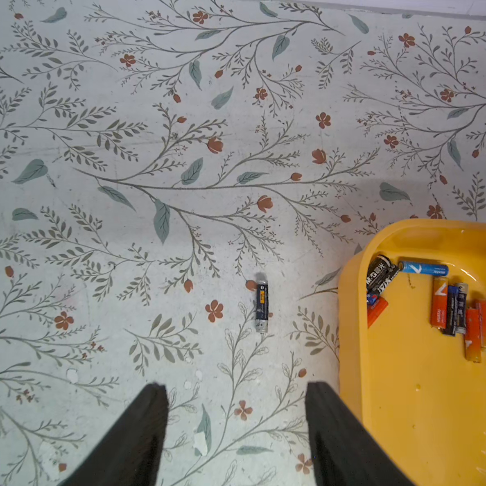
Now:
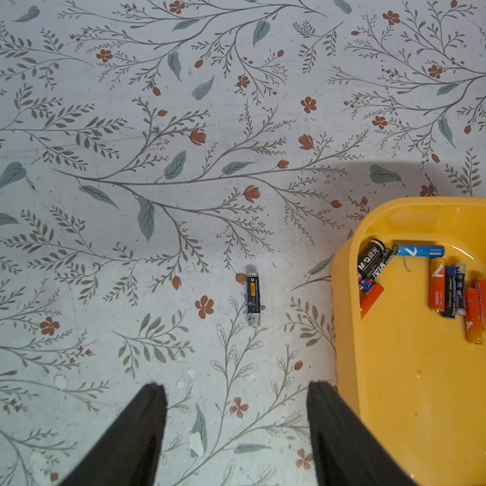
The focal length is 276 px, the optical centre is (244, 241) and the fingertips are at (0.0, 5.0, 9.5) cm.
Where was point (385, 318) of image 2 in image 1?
[388, 332]
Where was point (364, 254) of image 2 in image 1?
[371, 269]
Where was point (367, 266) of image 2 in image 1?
[373, 281]
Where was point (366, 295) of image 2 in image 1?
[371, 308]
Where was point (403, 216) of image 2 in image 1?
[410, 235]
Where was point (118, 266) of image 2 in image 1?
[133, 266]
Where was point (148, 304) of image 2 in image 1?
[160, 305]
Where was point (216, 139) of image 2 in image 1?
[232, 149]
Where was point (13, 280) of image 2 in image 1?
[30, 274]
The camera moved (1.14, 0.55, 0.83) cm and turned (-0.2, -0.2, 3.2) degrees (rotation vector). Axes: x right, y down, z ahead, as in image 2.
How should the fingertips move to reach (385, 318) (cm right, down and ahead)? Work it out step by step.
Same point in image 1: (388, 332)
Lens distortion: small
With the camera's turn undone = (388, 332) rotated by (0.2, 0.2, -3.2) degrees = (394, 323)
Shift in x = 394 - 385 = 9 px, too small to triangulate
Estimated depth: about 23.3 cm
Right of the camera: about 12.0 cm
Down from the camera: about 6.2 cm
From the fingertips = (right, down, depth) - fingertips = (12.0, 6.2, 23.3) - (0.0, 5.0, 9.5) = (12.0, 1.2, 13.8) cm
Is that point where the fingertips would close? no
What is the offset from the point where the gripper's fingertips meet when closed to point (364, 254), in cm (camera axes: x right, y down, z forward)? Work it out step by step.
Same point in image 1: (371, 269)
Lens distortion: small
With the camera's turn undone = (371, 269) rotated by (0.2, 0.2, -3.2) degrees = (373, 261)
Shift in x = 373 - 364 = 9 px, too small to triangulate
Estimated depth: about 23.4 cm
Right of the camera = (x - centre x) * depth / focal length = (364 - 244) * 23.4 / 276 = 10.2 cm
Down from the camera = (y - centre y) * depth / focal length = (254 - 241) * 23.4 / 276 = 1.1 cm
From the fingertips = (right, down, depth) - fingertips = (10.2, 1.1, 23.4) - (0.0, 5.0, 9.5) = (10.2, -3.9, 13.9) cm
Is that point where the fingertips would close? no
